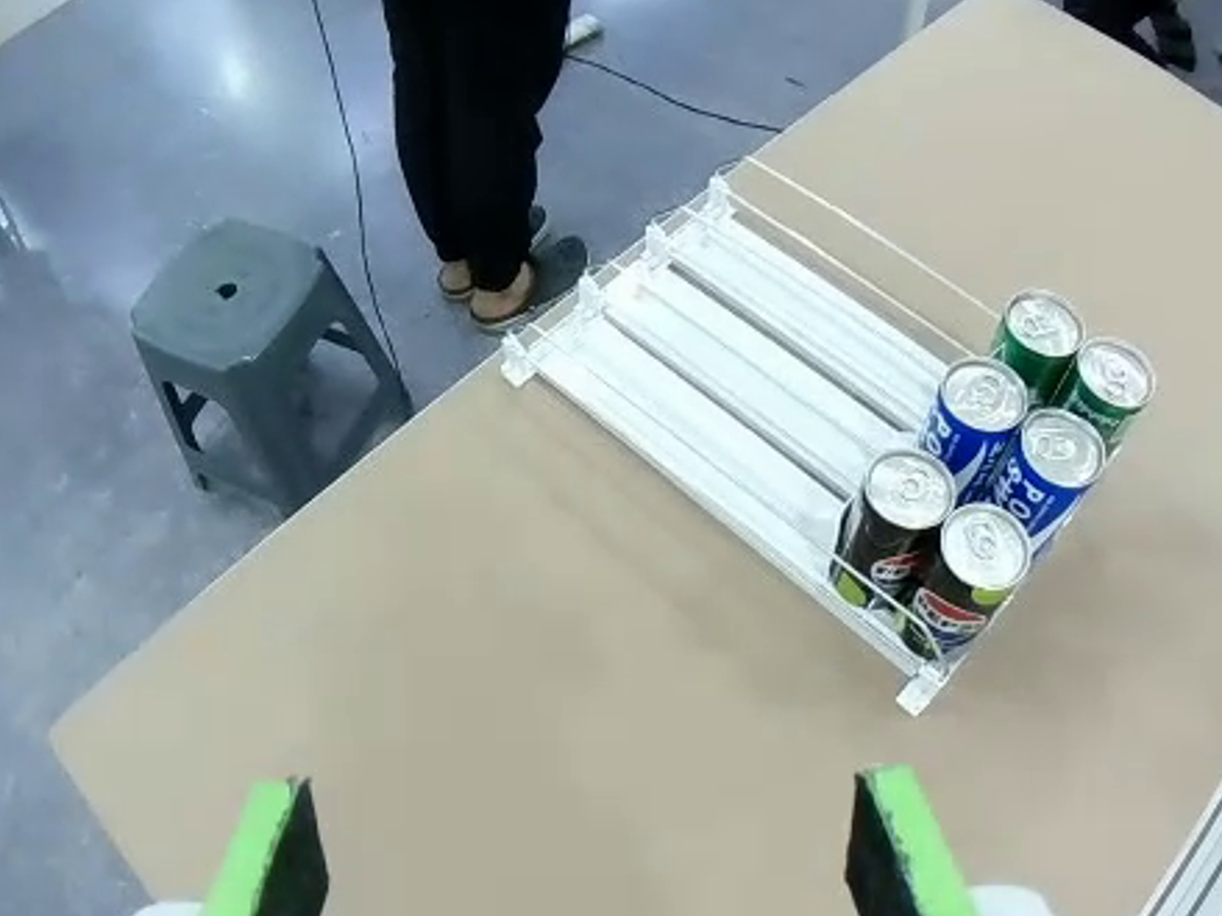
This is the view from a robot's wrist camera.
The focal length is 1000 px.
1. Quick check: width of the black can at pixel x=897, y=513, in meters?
Around 0.052 m
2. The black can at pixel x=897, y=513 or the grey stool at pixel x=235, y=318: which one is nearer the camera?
The black can
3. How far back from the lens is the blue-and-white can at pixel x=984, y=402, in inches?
Around 21.0 in
